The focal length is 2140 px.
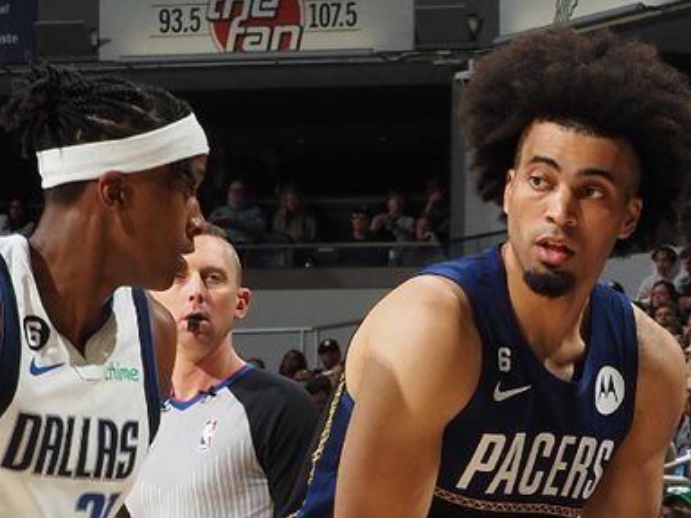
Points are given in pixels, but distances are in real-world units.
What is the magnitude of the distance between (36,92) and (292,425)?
1.99m

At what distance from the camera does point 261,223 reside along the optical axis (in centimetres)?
2484

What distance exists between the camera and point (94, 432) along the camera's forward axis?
403 cm

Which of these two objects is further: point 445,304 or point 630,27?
point 630,27

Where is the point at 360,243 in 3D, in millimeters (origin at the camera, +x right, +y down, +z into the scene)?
(169, -168, 23704)

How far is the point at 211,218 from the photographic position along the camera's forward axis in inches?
983

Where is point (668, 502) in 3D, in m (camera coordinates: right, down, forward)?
(1.47, 1.11, 9.74)

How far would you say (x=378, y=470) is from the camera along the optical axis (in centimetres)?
391

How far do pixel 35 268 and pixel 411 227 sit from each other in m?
20.1

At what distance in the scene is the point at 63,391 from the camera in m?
3.98

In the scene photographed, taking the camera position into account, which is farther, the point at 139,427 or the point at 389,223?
the point at 389,223

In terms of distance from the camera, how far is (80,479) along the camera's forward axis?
4.02m

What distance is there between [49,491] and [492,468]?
2.75 ft

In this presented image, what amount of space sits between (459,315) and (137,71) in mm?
21037

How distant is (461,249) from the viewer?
23.4 metres

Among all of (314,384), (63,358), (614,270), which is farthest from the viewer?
(614,270)

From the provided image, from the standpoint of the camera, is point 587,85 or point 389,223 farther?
point 389,223

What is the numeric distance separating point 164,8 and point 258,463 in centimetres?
1861

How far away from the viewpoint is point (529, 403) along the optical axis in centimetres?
411

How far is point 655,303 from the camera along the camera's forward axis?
17017 millimetres

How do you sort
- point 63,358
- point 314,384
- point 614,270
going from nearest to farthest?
point 63,358 < point 314,384 < point 614,270

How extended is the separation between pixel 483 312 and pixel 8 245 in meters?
0.91

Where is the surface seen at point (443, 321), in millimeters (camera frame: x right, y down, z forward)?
(184, 116, 4017)
